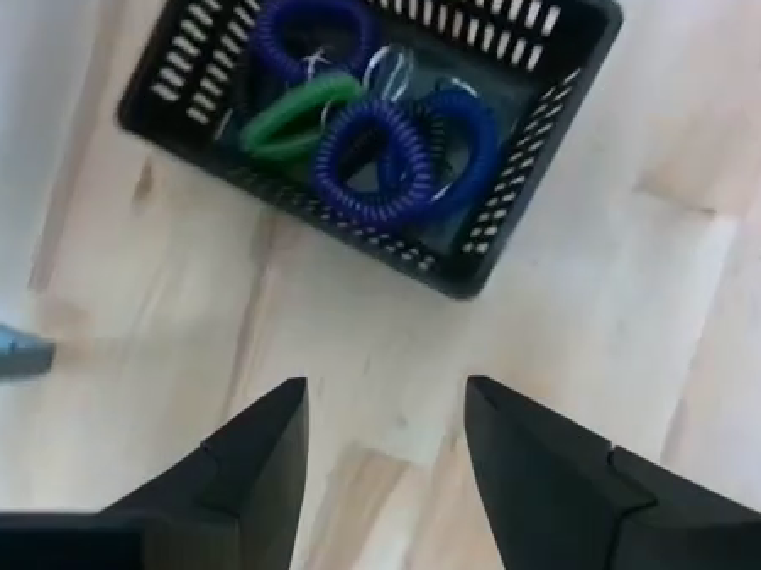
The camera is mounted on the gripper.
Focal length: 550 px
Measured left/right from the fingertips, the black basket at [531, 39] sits sixty-three millimetres to the right.
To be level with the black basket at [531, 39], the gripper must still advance one hundred thirty-five millimetres.
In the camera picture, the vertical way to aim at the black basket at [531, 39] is up.
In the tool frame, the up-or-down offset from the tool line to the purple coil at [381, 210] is fifteen millimetres up.
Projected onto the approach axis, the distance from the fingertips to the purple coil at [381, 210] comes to one hundred twenty millimetres.
